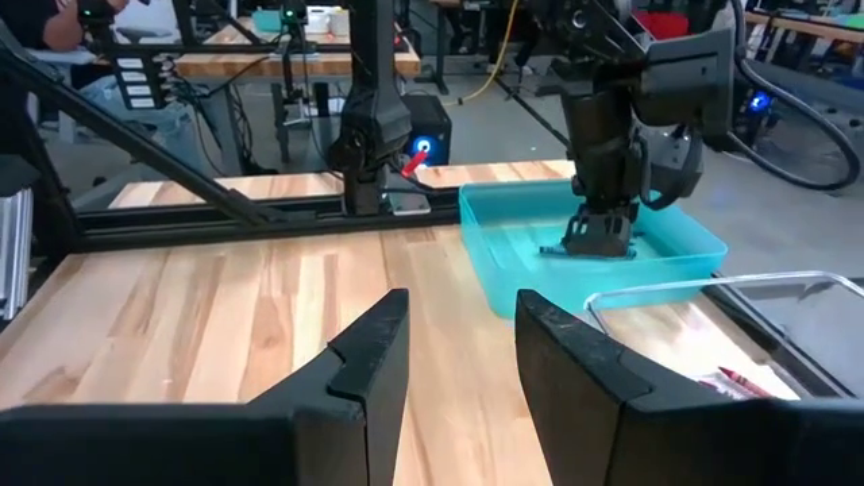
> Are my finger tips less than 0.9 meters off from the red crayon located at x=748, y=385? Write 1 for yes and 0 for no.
1
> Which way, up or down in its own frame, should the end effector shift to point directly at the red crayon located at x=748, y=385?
down
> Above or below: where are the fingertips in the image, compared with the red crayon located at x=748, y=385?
above
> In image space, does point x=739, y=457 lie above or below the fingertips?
below
